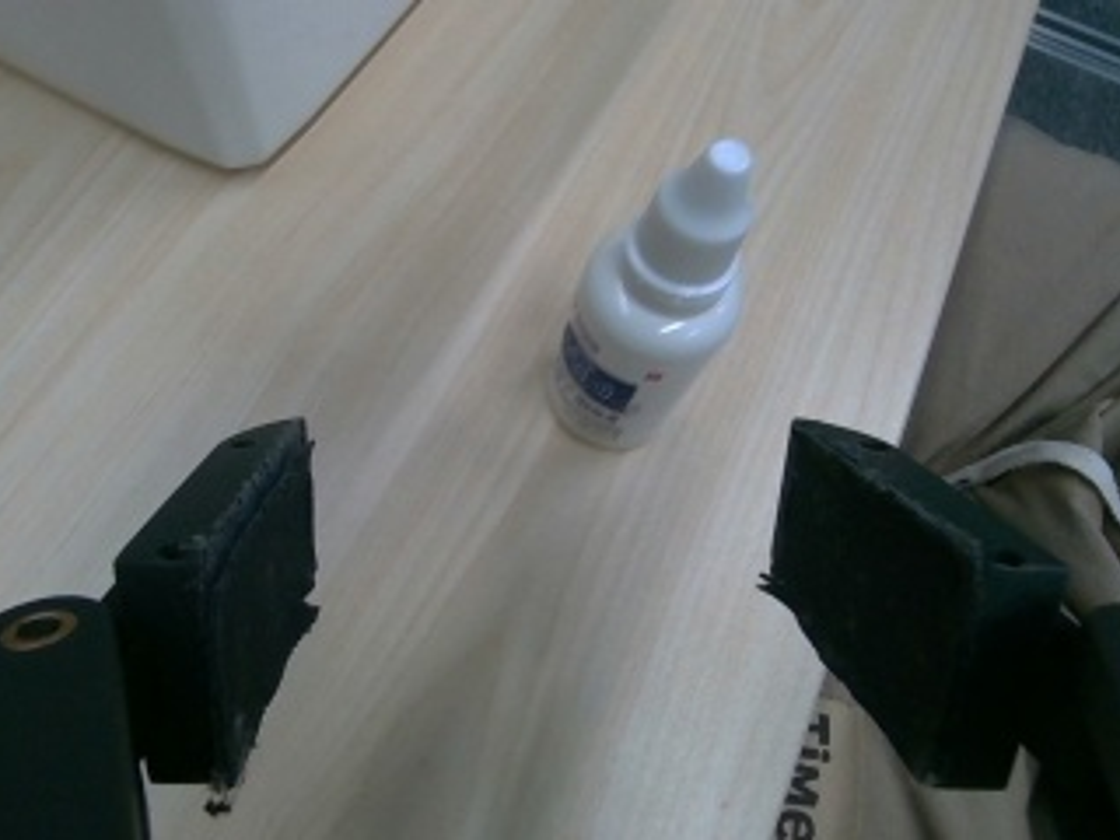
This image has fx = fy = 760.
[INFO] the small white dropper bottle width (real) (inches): 1.1
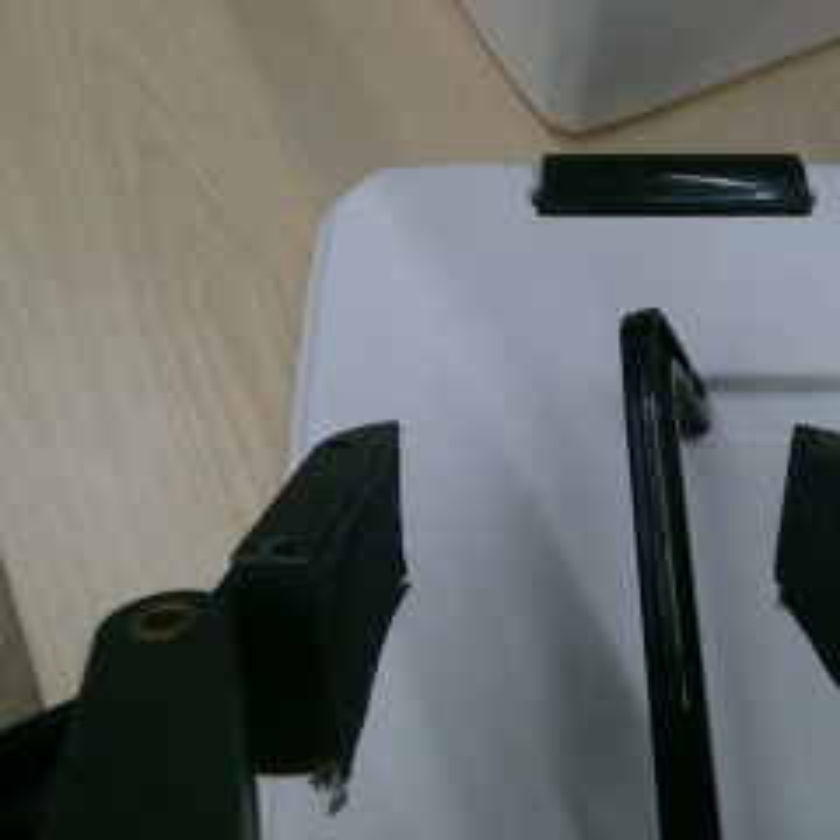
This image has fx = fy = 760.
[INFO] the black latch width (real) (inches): 0.6
